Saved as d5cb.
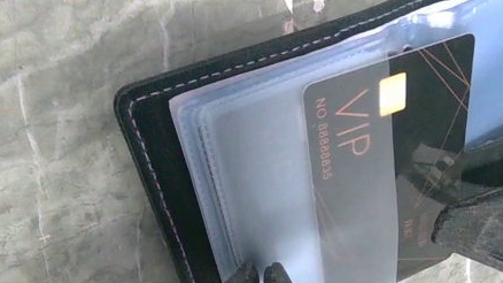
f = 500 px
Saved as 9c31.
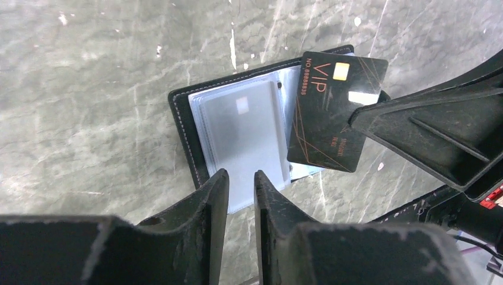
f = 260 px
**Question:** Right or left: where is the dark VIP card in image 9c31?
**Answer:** right

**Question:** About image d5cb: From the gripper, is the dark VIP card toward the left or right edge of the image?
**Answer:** right

